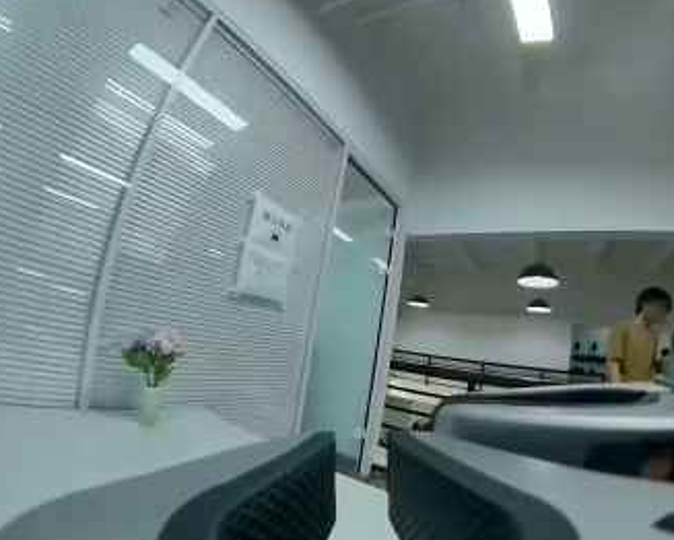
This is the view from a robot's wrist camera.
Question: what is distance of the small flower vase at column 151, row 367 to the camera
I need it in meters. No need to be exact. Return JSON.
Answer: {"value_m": 0.87}

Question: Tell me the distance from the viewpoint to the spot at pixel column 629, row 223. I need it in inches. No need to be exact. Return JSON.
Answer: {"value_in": 66}

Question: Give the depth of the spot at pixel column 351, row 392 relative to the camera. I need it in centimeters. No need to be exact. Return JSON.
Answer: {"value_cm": 220}

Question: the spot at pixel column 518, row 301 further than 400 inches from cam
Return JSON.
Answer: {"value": false}

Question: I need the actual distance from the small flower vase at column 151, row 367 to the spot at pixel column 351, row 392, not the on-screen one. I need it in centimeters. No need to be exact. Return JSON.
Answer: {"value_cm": 162}

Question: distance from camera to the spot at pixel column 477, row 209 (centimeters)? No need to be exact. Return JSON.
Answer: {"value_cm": 244}

